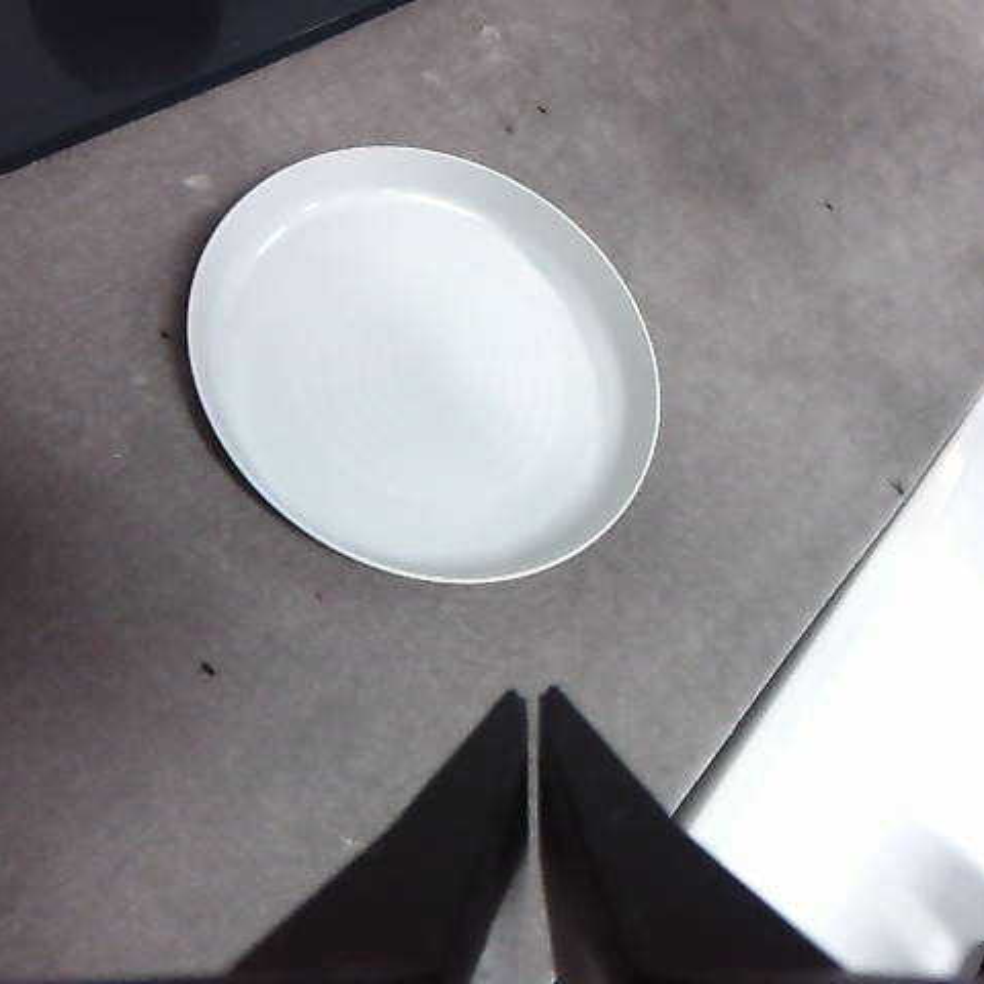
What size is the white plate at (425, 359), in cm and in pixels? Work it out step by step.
Physical size ≈ 18.8 cm
Edges: (203, 254), (645, 475)
Size in the image = √((645 - 203)² + (475 - 254)²) = 494 px
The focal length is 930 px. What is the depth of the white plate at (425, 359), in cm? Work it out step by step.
Depth = focal length · physical size / size in the image = 930 · 18.8 / 494 = 35.4 cm
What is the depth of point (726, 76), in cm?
51.2
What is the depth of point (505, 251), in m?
0.405
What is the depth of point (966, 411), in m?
0.489
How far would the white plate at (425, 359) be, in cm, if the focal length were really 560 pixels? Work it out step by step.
Depth = focal length · physical size / size in the image = 560 · 18.8 / 494 = 21.3 cm
